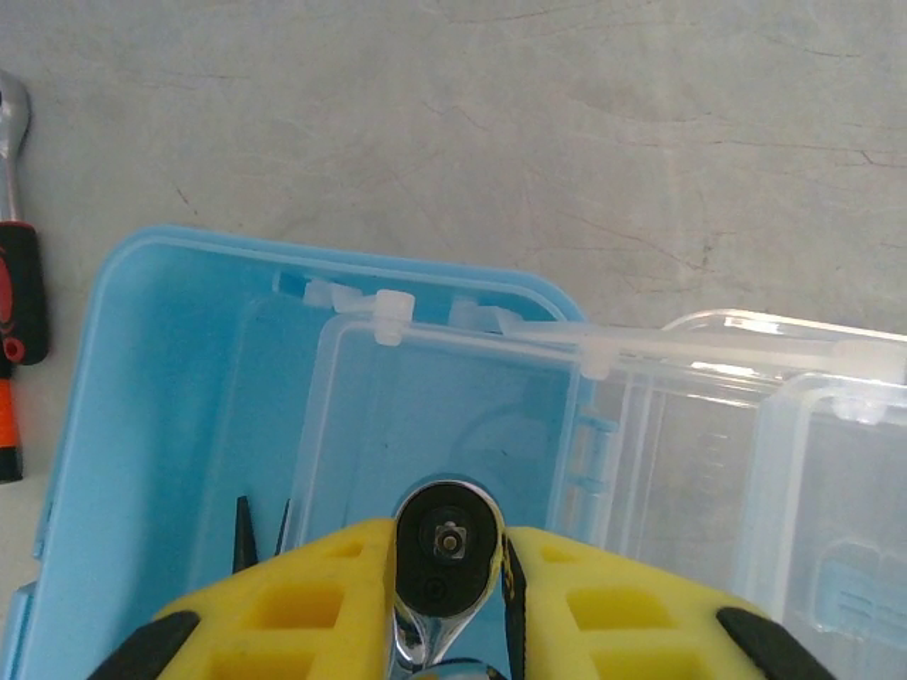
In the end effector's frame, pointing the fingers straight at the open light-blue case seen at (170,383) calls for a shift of 0.105 meters left and 0.033 meters down.
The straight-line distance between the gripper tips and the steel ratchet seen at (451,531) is 0.007 meters.
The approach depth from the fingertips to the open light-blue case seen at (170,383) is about 0.111 meters.
